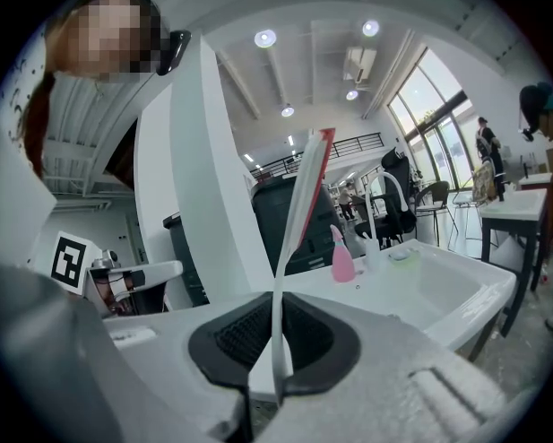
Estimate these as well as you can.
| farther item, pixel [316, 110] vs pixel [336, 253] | pixel [316, 110] |
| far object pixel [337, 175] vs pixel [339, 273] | pixel [337, 175] |
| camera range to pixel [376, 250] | 42.9 cm |
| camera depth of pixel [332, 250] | 84.3 cm |
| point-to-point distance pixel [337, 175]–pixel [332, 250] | 635.6 cm |
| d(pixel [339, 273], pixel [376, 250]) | 16.9 cm |
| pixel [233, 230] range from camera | 42.7 cm |
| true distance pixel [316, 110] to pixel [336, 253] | 697.0 cm |
